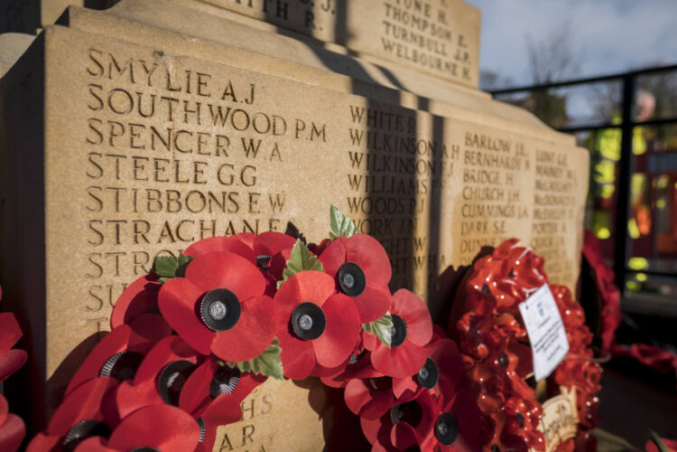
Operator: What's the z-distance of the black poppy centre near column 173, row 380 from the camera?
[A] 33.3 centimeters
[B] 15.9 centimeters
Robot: A
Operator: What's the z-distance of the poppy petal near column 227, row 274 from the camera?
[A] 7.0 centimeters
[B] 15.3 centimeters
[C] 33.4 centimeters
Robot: C
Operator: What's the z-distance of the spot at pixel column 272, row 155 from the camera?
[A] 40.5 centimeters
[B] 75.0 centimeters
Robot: A
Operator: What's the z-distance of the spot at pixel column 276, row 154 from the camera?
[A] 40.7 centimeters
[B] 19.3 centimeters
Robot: A
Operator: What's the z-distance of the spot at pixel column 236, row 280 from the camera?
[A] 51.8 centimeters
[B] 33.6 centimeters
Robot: B
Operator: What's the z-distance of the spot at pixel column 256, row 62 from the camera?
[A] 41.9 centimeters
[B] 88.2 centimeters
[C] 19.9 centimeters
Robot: A
